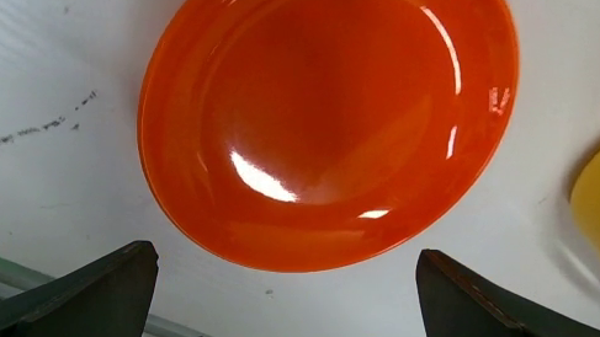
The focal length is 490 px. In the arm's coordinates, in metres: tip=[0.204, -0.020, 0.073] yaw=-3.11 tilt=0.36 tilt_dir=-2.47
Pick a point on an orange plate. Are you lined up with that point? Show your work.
Orange plate: at (329, 90)
Spot straight below the gripper: (246, 151)
Offset right in the picture ~ 0.034 m
Offset up in the picture ~ 0.023 m
Picture right, in the arm's axes = (cos(yaw), sin(yaw)) = (cos(-3.11), sin(-3.11)) = (-1.000, -0.032)
Picture up, in the arm's axes = (-sin(yaw), cos(yaw)) = (0.032, -1.000)
Move = offset right * picture right + offset up * picture up = 0.034 * (-1.000, -0.032) + 0.023 * (0.032, -1.000) = (-0.033, -0.024) m
Goal = tip + move = (0.204, -0.020) + (-0.033, -0.024) = (0.171, -0.044) m
Length of the move = sqrt((-0.033)**2 + (-0.024)**2) = 0.041 m
Lined up (within 0.02 m)? 0.041 >= 0.02, so no
